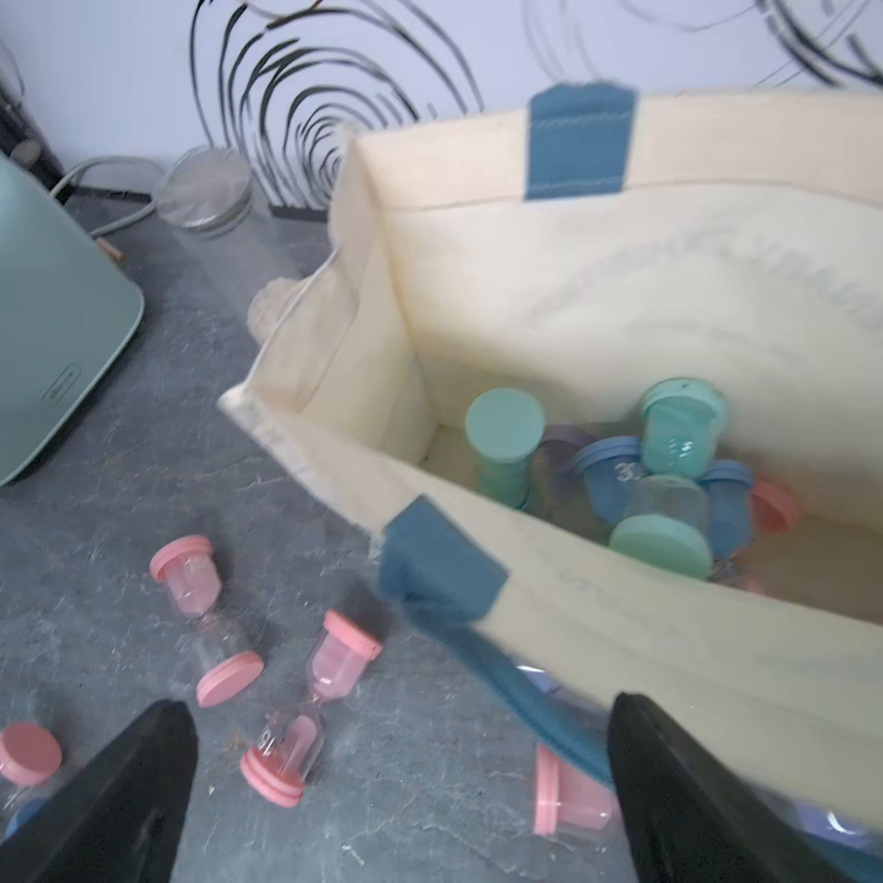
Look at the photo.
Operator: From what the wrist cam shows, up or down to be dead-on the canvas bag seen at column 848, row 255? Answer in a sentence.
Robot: To face the canvas bag seen at column 848, row 255 head-on, the arm should shift in its camera frame up.
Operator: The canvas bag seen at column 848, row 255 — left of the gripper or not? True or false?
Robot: false
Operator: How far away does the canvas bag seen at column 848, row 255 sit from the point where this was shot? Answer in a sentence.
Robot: Relative to the camera, the canvas bag seen at column 848, row 255 sits at a depth of 7.4 inches.
